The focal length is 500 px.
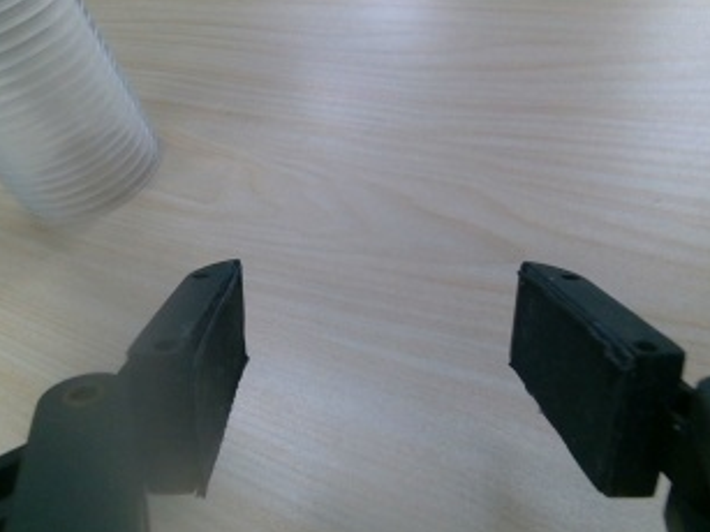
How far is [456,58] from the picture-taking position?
0.248m

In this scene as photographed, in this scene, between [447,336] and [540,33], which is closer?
[447,336]

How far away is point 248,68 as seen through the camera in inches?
10.78

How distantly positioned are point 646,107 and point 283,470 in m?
0.195

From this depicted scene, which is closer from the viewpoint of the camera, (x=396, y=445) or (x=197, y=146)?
(x=396, y=445)

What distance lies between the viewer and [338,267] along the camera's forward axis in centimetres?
17.8

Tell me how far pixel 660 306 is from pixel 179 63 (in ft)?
0.885

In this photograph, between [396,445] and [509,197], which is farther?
[509,197]

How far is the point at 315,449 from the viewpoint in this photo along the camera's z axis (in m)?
0.139

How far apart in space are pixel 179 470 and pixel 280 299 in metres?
0.100

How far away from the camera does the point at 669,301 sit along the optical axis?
0.152 metres

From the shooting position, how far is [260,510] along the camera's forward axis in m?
0.131

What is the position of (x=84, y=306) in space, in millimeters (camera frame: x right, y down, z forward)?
(-102, 15, 184)

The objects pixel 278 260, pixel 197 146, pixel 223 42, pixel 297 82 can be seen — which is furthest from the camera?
pixel 223 42

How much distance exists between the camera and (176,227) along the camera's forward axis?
0.203 meters

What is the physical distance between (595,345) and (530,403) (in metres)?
0.069

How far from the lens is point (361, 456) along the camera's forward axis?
13.6 centimetres

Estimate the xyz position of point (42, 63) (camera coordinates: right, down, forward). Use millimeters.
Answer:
(-111, -72, 173)

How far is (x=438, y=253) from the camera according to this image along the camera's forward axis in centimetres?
17.5

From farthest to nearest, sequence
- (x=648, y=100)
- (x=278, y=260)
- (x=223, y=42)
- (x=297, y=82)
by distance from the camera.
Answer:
(x=223, y=42) → (x=297, y=82) → (x=648, y=100) → (x=278, y=260)

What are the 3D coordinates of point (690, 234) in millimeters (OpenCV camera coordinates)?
(108, -10, 166)

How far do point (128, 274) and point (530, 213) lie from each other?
152 mm

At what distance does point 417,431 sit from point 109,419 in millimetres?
95
